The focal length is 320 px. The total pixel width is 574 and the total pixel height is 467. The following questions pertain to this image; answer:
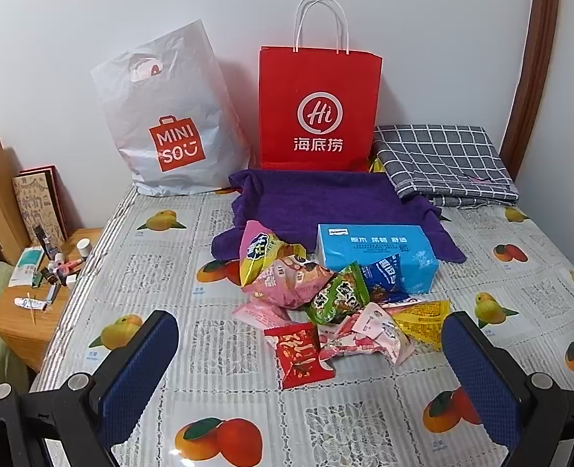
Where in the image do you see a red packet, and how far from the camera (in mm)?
(298,355), 307 mm

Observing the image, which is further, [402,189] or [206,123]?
[402,189]

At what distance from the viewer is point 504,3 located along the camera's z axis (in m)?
0.480

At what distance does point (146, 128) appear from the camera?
51.6 cm

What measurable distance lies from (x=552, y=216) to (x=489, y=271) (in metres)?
0.415

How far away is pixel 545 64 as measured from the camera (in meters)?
0.522

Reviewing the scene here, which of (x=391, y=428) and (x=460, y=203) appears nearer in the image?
(x=391, y=428)

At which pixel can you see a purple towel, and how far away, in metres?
(316, 203), 0.581 metres

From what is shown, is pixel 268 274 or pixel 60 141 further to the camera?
pixel 60 141

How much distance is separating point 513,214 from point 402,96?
0.377 meters

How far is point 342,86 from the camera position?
0.527 meters

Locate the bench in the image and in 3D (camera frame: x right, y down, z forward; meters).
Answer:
(224, 381), at (-0.068, 0.155, 0.304)

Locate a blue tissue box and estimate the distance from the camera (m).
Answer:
[376,254], 0.386 m

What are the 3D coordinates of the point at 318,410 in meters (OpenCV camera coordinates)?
(0.029, 0.177, 0.280)

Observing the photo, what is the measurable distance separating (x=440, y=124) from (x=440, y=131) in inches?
1.06

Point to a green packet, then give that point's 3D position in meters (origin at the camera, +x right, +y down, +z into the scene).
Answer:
(337, 296), at (0.057, 0.072, 0.354)

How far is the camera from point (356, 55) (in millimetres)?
494

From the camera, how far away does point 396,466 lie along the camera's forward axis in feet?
0.732

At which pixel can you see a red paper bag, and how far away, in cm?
[319,107], 55.0 cm

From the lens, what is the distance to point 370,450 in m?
0.240

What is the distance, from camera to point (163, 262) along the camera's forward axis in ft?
1.472

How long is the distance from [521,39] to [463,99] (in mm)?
261

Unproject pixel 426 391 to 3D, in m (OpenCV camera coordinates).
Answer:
(0.147, 0.173, 0.289)
